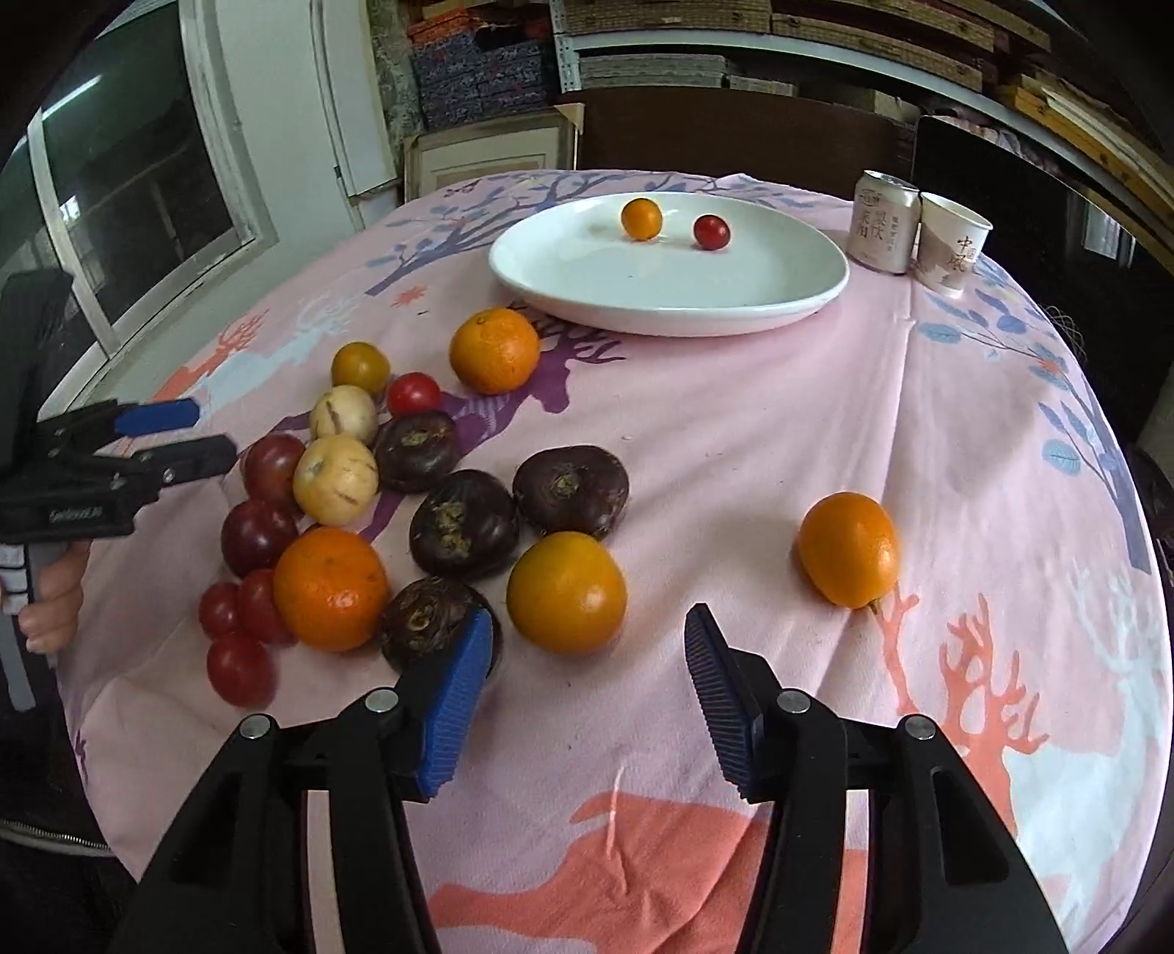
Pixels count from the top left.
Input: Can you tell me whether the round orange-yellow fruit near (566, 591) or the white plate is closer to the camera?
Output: The round orange-yellow fruit
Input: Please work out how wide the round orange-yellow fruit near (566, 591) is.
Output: 3.7cm
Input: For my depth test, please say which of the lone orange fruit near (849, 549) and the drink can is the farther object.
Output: The drink can
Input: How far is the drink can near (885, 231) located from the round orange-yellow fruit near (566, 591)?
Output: 40.0cm
